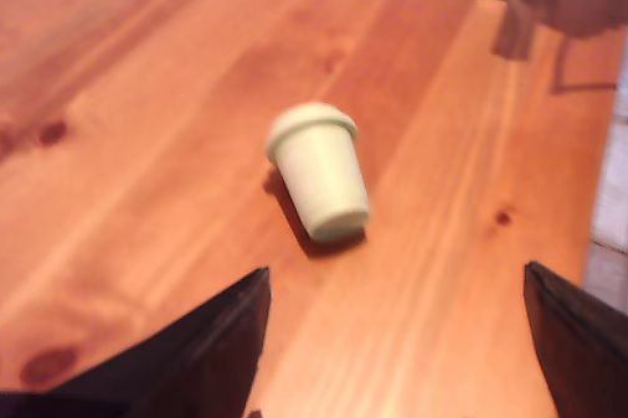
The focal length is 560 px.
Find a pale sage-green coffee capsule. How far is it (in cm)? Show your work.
Location: (317, 170)
Endpoints: (306, 103), (327, 243)
Span in the image = √((327 - 306)² + (243 - 103)²) = 142 px
Physical span ≈ 5.3 cm
Depth = focal length · physical span / span in the image = 560 · 5.3 / 142 = 20.9 cm
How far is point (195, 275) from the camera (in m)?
0.200
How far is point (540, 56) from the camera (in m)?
0.304
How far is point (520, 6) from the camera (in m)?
0.336
